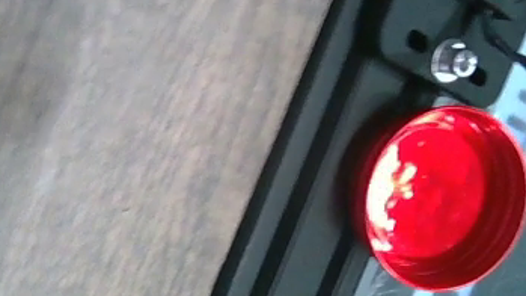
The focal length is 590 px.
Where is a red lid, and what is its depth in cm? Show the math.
Position in the image: (445, 183)
Edge pixels: (446, 107), (446, 289)
Size in the image = 289 - 107 = 182 px
Physical size ≈ 6.5 cm
Depth = focal length · physical size / size in the image = 590 · 6.5 / 182 = 21.1 cm
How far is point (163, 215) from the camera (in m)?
0.18
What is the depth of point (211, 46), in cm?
17.1
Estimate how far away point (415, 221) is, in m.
0.22
